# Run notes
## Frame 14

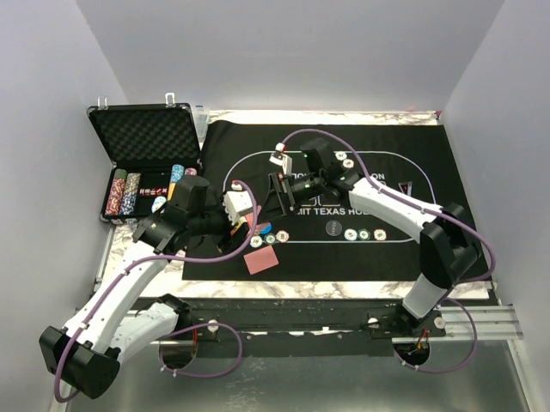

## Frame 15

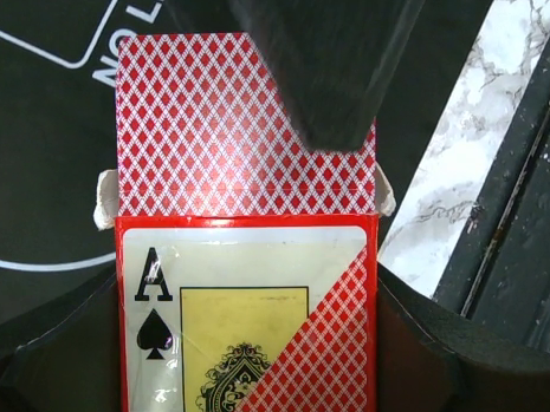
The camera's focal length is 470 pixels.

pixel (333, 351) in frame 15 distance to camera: 110 mm
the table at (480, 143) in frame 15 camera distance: 330 mm
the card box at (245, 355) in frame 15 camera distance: 111 mm
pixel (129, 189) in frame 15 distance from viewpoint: 113 mm
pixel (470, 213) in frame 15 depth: 328 mm
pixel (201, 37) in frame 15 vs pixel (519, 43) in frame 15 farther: pixel (519, 43) in frame 15
